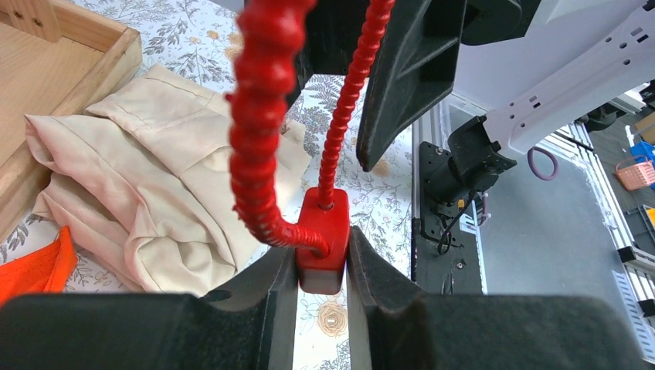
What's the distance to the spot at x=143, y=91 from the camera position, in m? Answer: 0.399
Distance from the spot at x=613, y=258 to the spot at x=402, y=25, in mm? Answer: 826
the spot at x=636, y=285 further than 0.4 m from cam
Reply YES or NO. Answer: YES.
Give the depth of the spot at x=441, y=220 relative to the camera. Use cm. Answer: 53.4
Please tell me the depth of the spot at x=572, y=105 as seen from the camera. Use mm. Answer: 378
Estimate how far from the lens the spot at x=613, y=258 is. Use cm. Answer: 68.4
